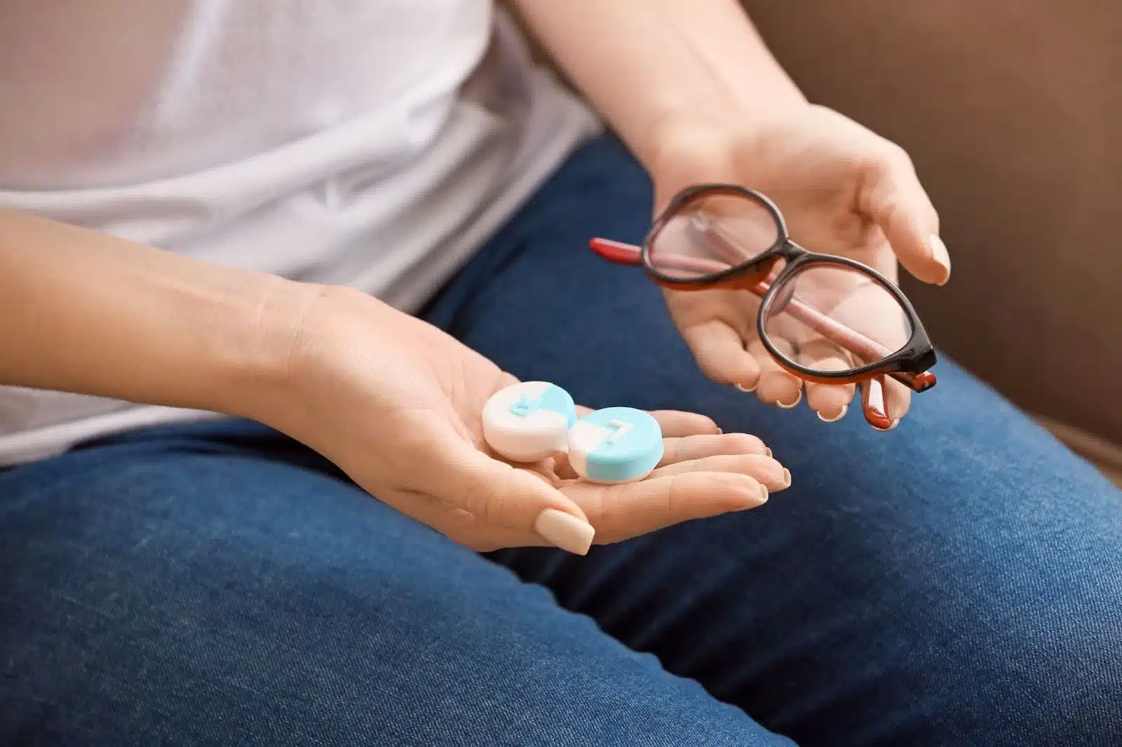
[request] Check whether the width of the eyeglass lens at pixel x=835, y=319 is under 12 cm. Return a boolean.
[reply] True
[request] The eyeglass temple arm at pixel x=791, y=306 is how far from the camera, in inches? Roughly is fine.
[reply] Looks like 22 in.
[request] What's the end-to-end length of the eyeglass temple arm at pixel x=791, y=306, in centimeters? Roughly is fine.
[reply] I'd put the eyeglass temple arm at pixel x=791, y=306 at 13 cm.
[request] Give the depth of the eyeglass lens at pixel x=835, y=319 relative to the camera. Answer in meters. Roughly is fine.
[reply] Estimated at 0.55 m.
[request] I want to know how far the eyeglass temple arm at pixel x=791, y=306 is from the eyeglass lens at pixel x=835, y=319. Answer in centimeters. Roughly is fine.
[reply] Just about 2 cm.
